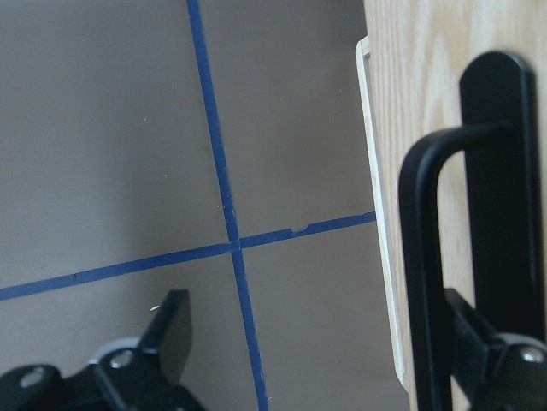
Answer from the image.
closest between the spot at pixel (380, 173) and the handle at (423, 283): handle at (423, 283)
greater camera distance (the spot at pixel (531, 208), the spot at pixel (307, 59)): spot at pixel (307, 59)
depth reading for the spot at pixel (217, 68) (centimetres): 34.6
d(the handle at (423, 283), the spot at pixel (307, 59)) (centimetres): 28.2
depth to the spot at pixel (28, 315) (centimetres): 33.8
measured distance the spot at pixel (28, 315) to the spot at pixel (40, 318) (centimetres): 1.0
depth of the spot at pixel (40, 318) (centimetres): 34.0
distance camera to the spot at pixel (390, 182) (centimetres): 24.9
